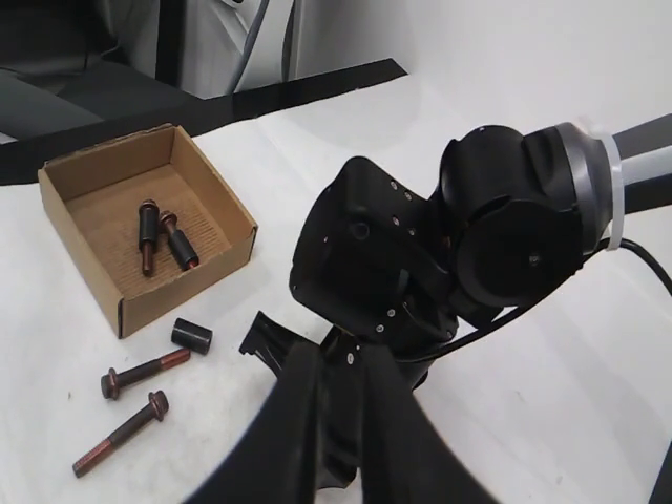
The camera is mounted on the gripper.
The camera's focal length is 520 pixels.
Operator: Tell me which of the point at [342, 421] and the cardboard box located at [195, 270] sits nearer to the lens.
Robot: point at [342, 421]
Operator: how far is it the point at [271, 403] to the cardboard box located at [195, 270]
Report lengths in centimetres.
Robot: 35.1
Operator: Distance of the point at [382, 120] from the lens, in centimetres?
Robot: 74.4
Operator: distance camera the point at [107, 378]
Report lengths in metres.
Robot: 0.369
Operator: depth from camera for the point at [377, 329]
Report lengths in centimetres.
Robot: 29.6
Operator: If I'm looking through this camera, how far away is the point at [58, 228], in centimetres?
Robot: 45.1
